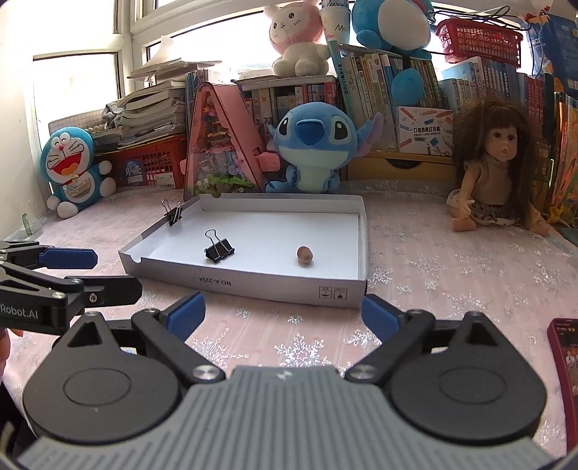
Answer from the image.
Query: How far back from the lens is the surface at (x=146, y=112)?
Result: 56.2 cm
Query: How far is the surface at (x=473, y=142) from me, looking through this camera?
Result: 35.7 cm
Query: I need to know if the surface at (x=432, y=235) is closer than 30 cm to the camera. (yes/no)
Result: no
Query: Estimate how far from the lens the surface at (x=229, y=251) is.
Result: 34.3 cm
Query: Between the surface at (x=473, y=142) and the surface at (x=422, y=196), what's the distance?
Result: 15.0 cm
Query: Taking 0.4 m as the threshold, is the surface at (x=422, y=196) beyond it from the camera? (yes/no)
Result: yes
